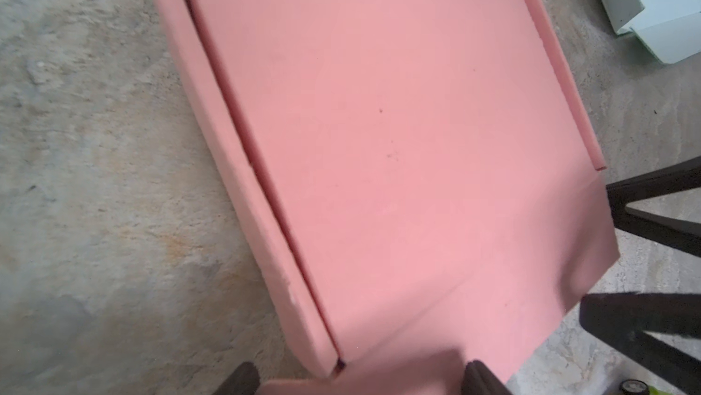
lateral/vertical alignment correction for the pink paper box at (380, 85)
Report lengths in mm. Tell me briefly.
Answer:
Shift 8mm right and 73mm up.
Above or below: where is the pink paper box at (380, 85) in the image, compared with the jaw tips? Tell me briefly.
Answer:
The pink paper box at (380, 85) appears above the jaw tips in the image.
